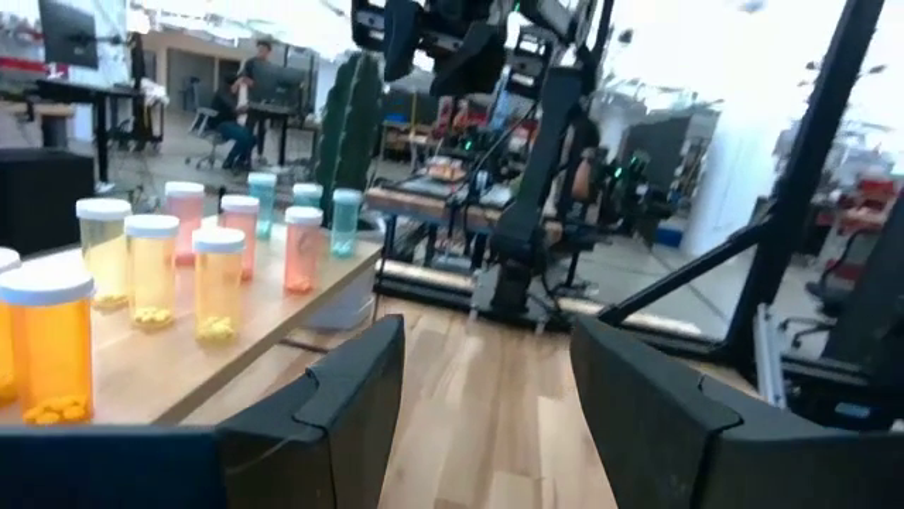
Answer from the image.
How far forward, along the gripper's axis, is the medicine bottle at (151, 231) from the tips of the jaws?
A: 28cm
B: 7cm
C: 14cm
C
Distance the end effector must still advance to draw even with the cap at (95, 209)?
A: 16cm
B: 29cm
A
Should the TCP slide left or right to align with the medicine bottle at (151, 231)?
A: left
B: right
A
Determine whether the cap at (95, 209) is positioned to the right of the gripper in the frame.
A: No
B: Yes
A
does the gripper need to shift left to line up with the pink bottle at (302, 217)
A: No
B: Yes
B
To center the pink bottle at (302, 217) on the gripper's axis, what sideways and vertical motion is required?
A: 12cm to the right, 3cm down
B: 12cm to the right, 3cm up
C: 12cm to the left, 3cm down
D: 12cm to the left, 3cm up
C
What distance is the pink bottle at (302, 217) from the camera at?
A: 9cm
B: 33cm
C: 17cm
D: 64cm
B
